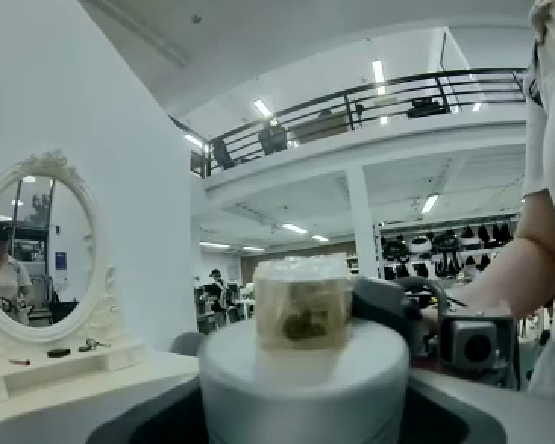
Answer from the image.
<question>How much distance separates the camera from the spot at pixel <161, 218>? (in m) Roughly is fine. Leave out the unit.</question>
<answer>1.2</answer>
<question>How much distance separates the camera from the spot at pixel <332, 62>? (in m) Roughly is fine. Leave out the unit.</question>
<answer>4.1</answer>
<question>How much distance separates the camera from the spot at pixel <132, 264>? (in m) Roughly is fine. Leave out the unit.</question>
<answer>1.0</answer>
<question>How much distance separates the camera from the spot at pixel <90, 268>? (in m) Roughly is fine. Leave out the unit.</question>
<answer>0.8</answer>
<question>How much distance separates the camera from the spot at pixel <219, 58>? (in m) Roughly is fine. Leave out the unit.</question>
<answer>3.9</answer>
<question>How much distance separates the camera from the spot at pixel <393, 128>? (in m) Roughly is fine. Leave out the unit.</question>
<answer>2.8</answer>
